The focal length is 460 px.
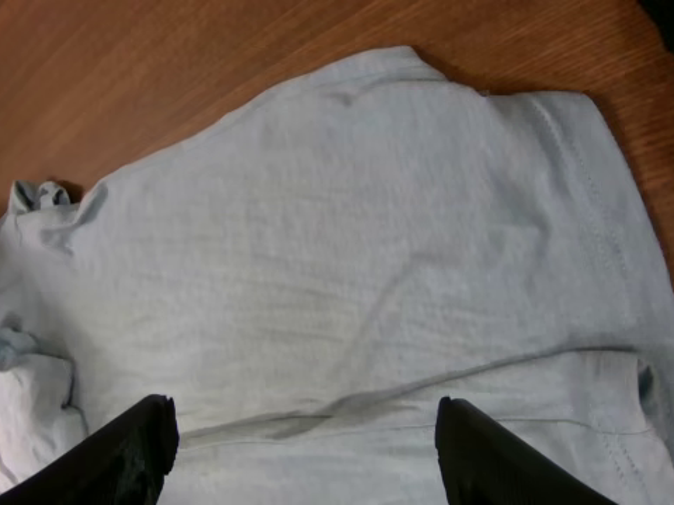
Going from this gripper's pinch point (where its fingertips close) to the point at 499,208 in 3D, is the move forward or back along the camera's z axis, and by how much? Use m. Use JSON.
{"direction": "forward", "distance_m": 0.131}

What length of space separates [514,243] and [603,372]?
2.66 inches

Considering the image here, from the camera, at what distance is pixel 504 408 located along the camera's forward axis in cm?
23.3

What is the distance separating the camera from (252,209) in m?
0.298

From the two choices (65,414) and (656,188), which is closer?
(656,188)

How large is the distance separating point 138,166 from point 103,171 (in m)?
0.046

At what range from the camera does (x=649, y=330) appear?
0.202 m

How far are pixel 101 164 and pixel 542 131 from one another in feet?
1.089

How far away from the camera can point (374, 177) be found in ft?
0.841

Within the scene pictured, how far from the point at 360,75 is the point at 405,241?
0.097m

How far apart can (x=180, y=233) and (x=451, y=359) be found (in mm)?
209

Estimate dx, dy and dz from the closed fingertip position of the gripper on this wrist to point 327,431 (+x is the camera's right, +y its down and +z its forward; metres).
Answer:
(0.001, 0.075, 0.185)

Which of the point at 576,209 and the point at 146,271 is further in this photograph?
the point at 146,271

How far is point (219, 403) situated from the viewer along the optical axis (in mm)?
323

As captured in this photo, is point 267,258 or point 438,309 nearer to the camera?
point 438,309

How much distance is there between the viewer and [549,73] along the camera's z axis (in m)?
0.214

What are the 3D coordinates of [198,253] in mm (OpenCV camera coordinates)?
(-100, 1, 323)

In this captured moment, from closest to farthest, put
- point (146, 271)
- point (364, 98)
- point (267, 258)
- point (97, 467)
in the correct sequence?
point (97, 467) → point (364, 98) → point (267, 258) → point (146, 271)

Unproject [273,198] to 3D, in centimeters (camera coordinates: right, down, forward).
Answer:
(-4.1, -3.5, 29.0)

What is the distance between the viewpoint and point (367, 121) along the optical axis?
255mm

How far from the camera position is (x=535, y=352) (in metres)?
0.224

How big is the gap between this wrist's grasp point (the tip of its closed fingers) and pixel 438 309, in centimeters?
16.2

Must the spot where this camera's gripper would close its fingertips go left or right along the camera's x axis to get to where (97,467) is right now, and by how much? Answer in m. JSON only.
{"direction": "left", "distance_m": 0.027}

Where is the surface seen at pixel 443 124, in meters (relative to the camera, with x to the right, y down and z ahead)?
(0.053, -0.064, 0.232)

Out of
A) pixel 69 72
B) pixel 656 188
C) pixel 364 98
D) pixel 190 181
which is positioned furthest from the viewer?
pixel 69 72

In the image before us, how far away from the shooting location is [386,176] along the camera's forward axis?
252 millimetres

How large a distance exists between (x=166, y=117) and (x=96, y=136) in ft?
0.286
